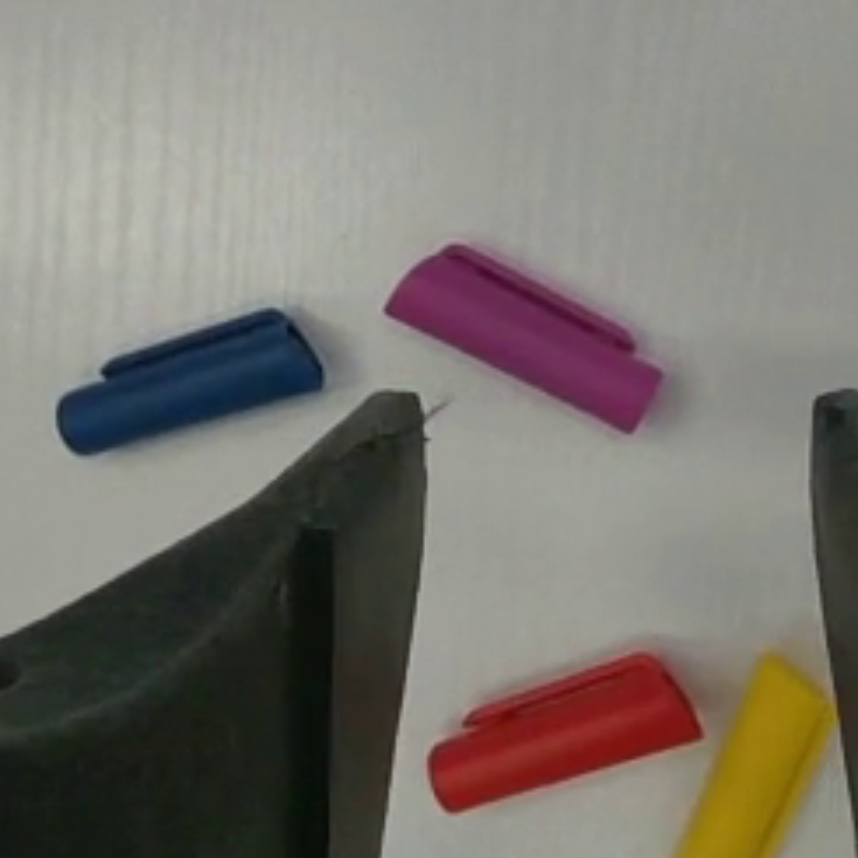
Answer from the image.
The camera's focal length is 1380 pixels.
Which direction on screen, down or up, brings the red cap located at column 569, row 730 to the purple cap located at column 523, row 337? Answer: Up.
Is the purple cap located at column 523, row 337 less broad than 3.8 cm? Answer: Yes.
